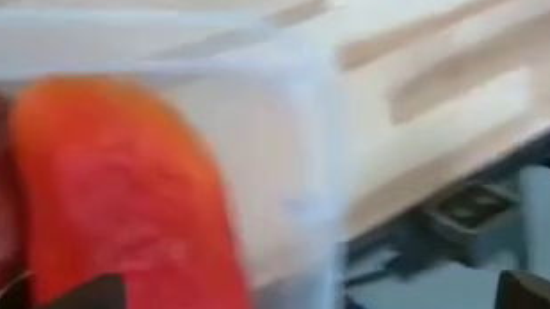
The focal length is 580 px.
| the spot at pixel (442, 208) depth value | 36 centimeters |
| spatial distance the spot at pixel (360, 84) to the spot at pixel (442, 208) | 10 centimeters |
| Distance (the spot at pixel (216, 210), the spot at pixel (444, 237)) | 20 centimeters |
